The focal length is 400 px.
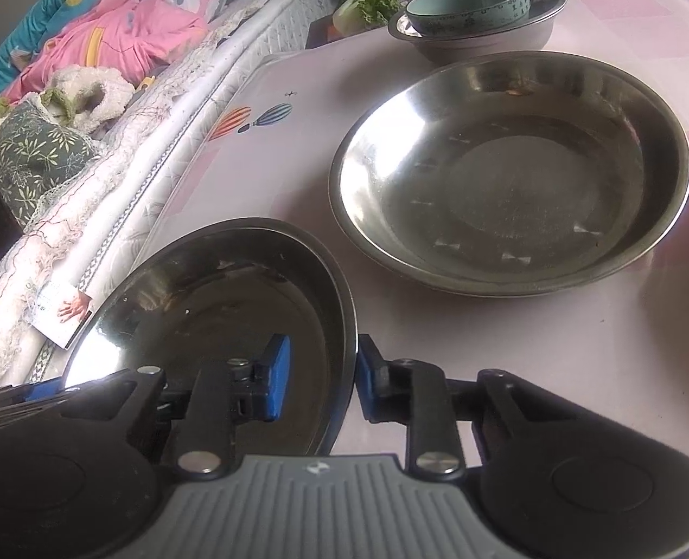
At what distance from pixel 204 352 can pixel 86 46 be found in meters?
0.754

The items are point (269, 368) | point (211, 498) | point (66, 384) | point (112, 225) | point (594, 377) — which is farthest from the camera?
point (112, 225)

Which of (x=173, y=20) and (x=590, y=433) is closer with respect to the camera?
(x=590, y=433)

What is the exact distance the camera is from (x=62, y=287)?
335 millimetres

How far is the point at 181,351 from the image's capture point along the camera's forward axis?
20.4cm

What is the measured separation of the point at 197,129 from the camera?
22.61 inches

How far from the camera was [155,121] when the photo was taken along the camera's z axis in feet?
1.560

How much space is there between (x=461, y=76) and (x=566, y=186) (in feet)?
0.359

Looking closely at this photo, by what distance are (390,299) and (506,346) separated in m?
0.063

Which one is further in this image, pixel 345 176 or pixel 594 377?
pixel 345 176

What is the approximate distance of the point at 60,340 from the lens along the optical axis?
1.020ft

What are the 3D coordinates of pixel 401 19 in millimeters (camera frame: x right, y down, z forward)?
(57, -241, 320)

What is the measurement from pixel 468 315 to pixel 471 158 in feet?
0.353

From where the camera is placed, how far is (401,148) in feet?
0.804

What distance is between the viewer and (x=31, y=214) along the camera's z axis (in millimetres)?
397

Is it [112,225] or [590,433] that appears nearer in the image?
[590,433]

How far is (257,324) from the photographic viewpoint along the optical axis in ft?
0.630

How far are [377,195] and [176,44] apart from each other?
739 mm

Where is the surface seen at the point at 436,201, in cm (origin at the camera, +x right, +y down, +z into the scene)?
(5.2, -4.4, 22.3)

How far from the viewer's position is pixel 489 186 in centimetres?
21.4

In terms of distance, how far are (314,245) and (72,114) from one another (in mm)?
610

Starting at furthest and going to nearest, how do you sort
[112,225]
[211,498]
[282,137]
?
[112,225] → [282,137] → [211,498]

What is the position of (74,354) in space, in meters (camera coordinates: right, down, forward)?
(-0.156, 0.047, 0.196)
